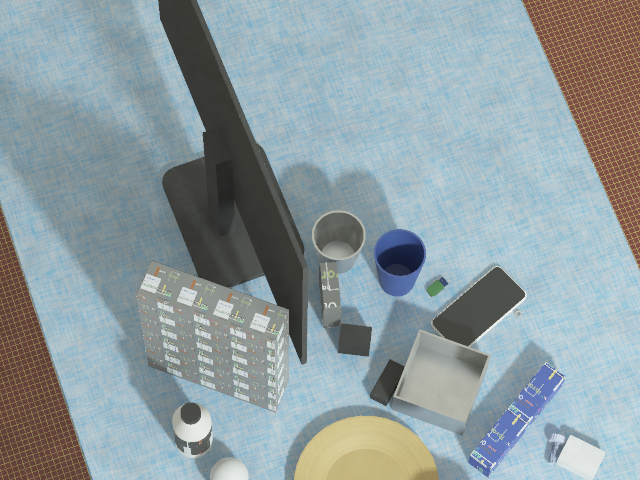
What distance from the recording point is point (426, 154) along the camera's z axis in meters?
3.75

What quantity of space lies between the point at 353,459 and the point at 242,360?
0.857ft

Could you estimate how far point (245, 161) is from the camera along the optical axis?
3319 mm

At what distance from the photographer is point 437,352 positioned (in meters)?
3.62

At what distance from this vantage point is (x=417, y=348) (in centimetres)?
362.5

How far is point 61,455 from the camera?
4.24 meters

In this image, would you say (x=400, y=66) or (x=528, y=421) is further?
(x=400, y=66)

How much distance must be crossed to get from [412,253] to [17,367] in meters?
0.99

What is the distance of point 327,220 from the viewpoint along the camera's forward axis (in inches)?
142.97

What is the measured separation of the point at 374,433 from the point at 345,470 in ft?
0.23

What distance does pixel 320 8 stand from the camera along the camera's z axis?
385.1cm

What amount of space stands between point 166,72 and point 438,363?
25.65 inches

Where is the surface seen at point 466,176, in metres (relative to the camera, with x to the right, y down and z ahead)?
(0.231, -0.100, 3.740)

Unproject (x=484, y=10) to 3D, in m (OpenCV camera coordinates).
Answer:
(0.267, -0.372, 3.853)

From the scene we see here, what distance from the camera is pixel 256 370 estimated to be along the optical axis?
3439 mm

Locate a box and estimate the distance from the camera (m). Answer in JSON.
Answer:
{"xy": [214, 336], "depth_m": 3.371}
